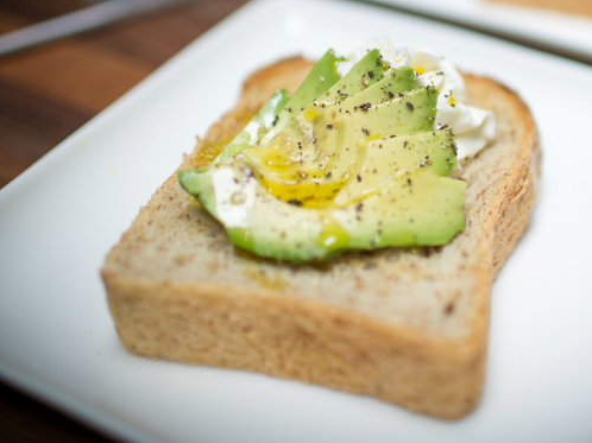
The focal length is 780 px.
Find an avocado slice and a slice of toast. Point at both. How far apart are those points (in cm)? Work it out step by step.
Avocado slice: at (329, 228), depth ≈ 19.6 cm
Slice of toast: at (338, 297), depth ≈ 19.6 cm
Gap across the image ≈ 1.8 cm
Depth gap = 19.6 - 19.6 = 0.0 cm
Straight-line distance = sqrt(gap across the image^2 + depth gap^2) = sqrt(1.8^2 + 0.0^2) = 1.8 cm
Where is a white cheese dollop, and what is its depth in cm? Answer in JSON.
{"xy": [448, 94], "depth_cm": 23.8}
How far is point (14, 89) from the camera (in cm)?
31.5
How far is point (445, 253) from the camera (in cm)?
20.9
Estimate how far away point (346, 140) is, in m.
0.214
